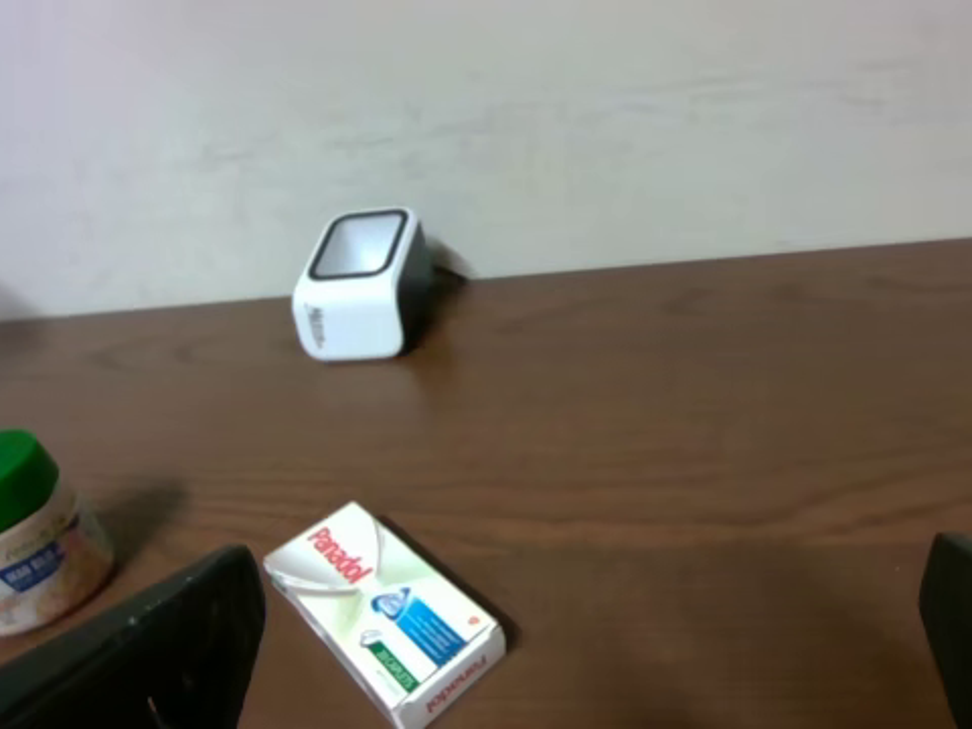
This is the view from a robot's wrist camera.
<question>what move, relative to the hand itself, reaches the Panadol box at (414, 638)
(in centimetres) Format: JSON Count left and up and forward as positive.</question>
<answer>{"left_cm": 6.7, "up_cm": -13.7, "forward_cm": 11.9}</answer>
<question>Quick check: fingertips to the jar, along the approach axis, how far? (in centimetres) Format: JSON</question>
<answer>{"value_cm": 16.6}</answer>
<question>Should you shift left or right to be lined up with the jar? Format: JSON</question>
<answer>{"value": "left"}</answer>
